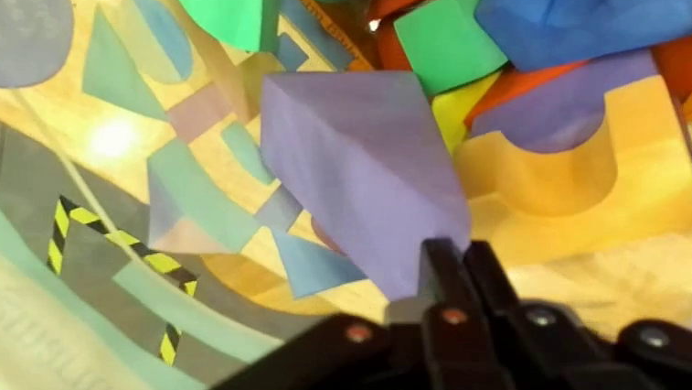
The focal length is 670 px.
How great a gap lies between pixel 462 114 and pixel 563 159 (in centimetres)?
5.9

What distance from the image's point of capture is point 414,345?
124 mm

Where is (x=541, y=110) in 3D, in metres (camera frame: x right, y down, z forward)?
(0.074, -0.032, 0.255)

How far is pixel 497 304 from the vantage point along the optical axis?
0.442 feet

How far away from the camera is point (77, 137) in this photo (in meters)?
0.21

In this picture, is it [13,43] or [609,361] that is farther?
[13,43]

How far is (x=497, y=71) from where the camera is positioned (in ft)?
0.91

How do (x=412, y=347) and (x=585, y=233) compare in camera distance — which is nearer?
(x=412, y=347)

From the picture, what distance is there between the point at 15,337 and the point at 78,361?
1.6cm

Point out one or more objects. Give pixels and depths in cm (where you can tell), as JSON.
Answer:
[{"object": "yellow arch block", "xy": [604, 205], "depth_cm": 22.7}, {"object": "purple block", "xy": [362, 167]}]

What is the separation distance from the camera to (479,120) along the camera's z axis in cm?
26.9

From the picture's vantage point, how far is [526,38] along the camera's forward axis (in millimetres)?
254

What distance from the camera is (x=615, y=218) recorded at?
22.9cm

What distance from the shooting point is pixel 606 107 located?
0.795 ft

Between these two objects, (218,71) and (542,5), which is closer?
(542,5)

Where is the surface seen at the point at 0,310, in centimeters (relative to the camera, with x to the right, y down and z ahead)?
(-8.9, 3.0, 17.2)

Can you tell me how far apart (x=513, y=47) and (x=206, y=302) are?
14.9cm

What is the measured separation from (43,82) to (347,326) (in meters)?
0.14
